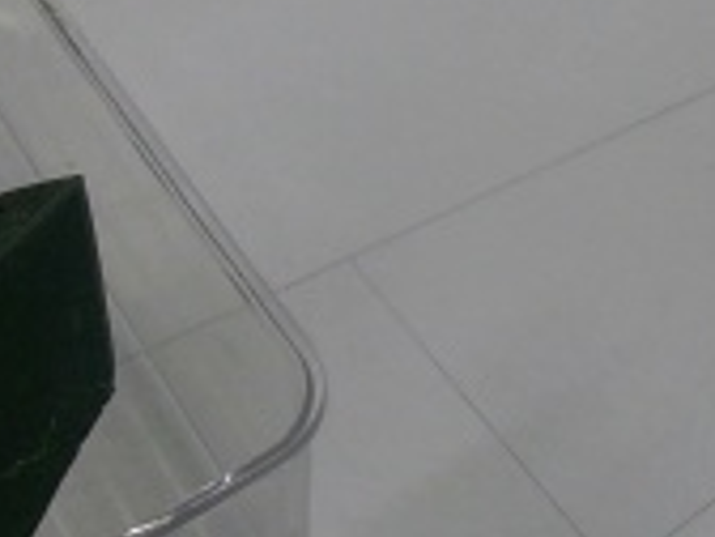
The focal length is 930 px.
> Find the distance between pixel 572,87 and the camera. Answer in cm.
25.9cm
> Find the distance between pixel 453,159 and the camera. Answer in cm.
23.7cm
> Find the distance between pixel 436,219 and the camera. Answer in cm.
22.3cm
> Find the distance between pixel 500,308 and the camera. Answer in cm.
20.6cm
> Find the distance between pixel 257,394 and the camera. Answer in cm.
18.9cm
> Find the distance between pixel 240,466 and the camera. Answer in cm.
17.1cm
